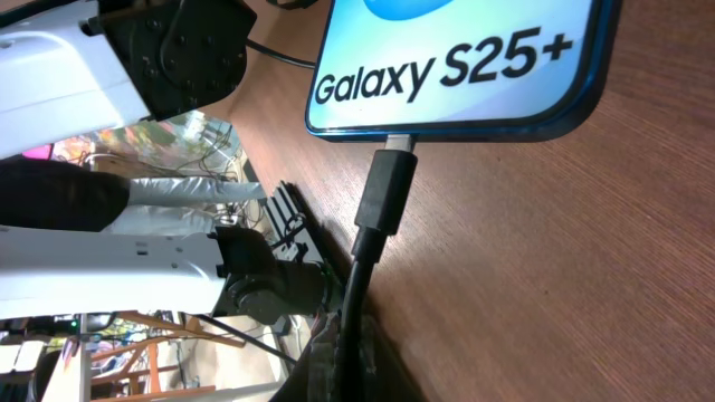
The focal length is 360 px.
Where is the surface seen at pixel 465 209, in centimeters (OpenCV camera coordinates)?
(11.1, 0.9, 36.3)

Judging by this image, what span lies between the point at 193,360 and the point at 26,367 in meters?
1.230

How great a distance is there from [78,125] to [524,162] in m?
0.336

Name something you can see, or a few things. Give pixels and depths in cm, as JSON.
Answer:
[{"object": "charger", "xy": [384, 191], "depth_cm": 9.3}]

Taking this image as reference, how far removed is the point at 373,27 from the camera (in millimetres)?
99

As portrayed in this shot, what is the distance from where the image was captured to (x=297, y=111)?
0.633 meters

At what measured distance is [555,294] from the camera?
289 millimetres

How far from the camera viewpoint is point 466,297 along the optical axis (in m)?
0.342

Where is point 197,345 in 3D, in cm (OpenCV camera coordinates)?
(-109.5, 101.6, 251.3)

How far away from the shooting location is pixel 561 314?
28.4cm

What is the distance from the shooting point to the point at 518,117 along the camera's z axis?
6.6 cm

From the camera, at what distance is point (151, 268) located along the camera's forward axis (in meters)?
0.290

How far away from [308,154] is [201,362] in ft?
7.813

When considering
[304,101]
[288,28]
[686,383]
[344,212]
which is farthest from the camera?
[288,28]

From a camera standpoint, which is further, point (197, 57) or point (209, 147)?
point (209, 147)

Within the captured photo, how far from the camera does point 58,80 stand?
183 mm

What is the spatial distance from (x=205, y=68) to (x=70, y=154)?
7.571ft

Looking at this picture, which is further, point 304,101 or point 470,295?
point 304,101
